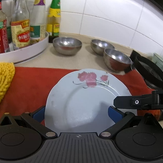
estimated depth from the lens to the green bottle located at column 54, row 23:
36 cm.
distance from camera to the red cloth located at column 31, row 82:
22 cm.
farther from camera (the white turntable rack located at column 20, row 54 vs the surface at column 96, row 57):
The surface at column 96, row 57.
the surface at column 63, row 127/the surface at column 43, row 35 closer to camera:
The surface at column 63, row 127.
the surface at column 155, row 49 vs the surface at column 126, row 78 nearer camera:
The surface at column 126, row 78.
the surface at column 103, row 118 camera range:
14 cm.
